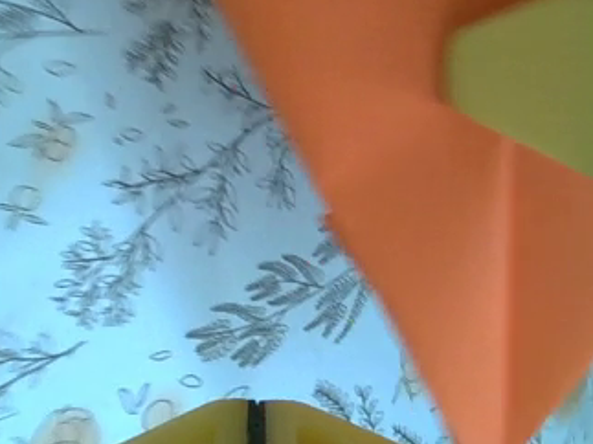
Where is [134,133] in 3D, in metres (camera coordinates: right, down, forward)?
(-0.040, -0.022, 0.173)

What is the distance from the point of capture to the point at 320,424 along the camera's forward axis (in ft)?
0.278

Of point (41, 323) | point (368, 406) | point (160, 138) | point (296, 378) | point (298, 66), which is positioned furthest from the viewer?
point (368, 406)

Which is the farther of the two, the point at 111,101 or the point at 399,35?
the point at 111,101

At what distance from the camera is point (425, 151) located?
14.1 cm

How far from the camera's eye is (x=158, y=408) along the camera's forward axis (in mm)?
180

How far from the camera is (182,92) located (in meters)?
0.182

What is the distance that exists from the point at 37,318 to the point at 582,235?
0.379 feet

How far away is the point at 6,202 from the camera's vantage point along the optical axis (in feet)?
0.496

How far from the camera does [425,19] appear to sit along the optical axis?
13.4cm

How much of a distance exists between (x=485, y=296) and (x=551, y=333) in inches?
0.60

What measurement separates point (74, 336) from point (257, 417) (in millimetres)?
91

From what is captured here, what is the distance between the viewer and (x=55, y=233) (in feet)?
0.522

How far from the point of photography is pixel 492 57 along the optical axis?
126 mm

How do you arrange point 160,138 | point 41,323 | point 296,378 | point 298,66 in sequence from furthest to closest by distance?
point 296,378 → point 160,138 → point 41,323 → point 298,66

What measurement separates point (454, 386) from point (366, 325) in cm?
8.0

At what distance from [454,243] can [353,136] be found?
30 mm

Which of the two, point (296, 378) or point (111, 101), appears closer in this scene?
point (111, 101)

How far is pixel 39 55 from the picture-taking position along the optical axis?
15.5 cm

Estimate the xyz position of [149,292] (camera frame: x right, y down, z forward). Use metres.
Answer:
(-0.037, 0.017, 0.177)

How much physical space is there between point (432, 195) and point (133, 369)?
84 millimetres

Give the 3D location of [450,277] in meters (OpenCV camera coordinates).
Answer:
(0.031, 0.011, 0.148)

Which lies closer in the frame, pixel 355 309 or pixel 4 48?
pixel 4 48
